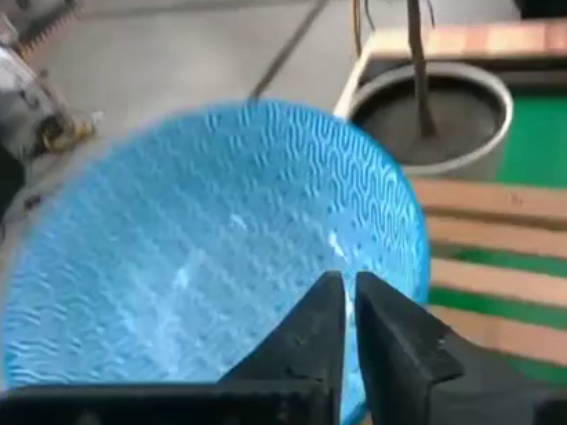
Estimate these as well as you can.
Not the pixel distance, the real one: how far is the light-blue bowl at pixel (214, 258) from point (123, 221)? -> A straight line from the light-blue bowl at pixel (214, 258) to point (123, 221) would be 3.4 centimeters long.
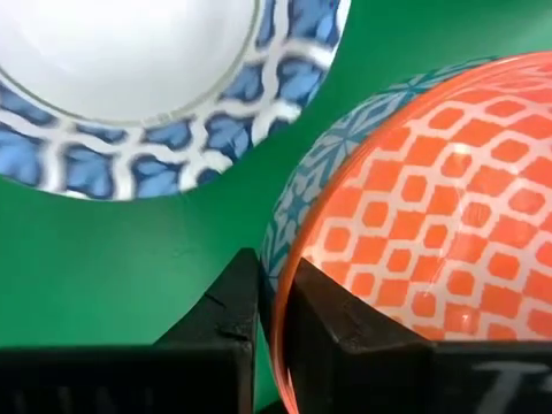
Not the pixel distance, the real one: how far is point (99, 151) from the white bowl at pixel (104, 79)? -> A straight line from point (99, 151) to the white bowl at pixel (104, 79) would be 3.7 centimeters long.
